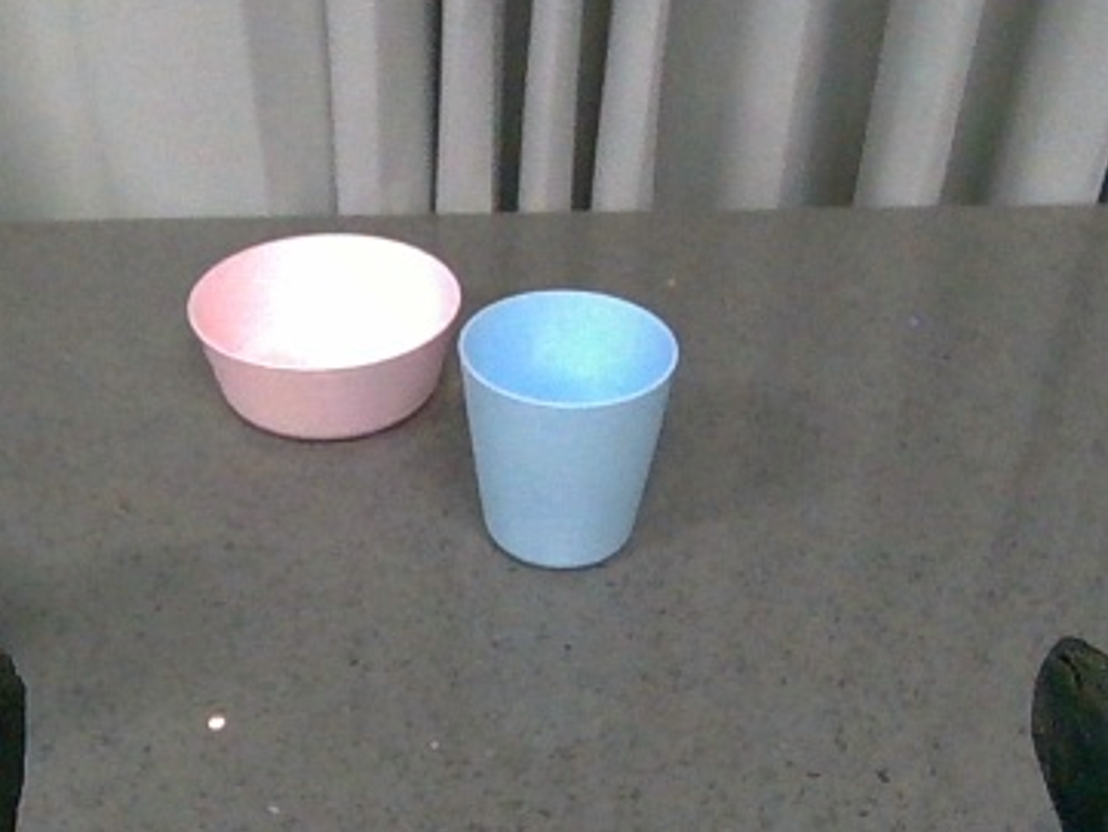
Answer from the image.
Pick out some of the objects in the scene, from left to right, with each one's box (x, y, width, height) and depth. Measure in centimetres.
pink bowl: [187, 233, 273, 206], 59.4 cm
light blue cup: [460, 292, 218, 276], 47.1 cm

